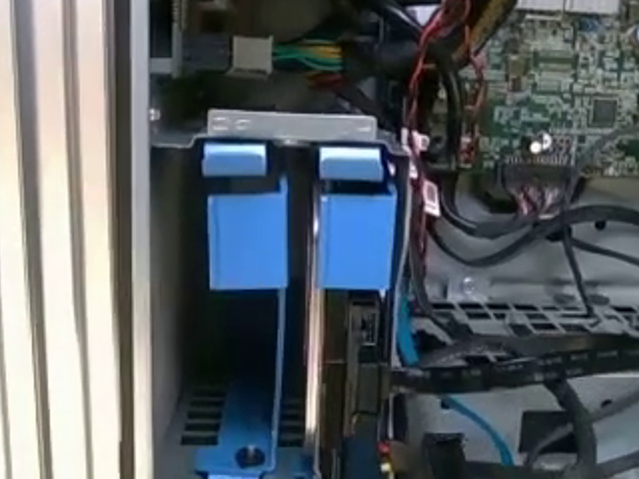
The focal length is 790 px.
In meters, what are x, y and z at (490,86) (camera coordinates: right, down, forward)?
(0.074, -0.067, 0.343)

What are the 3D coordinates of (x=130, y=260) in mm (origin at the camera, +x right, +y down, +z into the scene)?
(-47, 5, 197)

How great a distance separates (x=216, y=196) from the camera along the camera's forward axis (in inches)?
8.25

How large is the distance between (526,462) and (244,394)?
0.359 feet

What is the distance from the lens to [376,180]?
0.210 metres

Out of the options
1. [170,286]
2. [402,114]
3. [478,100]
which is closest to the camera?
[170,286]

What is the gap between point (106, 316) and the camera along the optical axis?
14.72 inches

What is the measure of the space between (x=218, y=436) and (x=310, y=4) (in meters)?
0.176

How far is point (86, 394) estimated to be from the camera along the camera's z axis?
38.4 centimetres

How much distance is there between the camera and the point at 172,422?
28.7 cm

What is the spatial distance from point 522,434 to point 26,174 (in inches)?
9.45

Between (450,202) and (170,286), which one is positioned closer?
(170,286)

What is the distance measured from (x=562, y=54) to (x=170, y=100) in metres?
0.197

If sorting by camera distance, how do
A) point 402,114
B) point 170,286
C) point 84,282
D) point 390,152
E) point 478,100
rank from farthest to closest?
point 84,282 > point 478,100 > point 402,114 > point 170,286 > point 390,152

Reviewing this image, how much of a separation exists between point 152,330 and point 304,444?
62 millimetres

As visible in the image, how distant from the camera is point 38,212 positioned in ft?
1.191

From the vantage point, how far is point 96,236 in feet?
1.202

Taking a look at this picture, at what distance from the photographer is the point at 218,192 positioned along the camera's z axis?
21.0 cm

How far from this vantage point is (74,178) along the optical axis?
1.184ft

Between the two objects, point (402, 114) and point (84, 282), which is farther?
point (84, 282)

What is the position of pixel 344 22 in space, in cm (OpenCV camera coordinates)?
(1.0, -8.8, 32.2)

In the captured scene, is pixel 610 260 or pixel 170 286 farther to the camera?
pixel 610 260

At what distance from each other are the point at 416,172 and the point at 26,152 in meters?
0.179
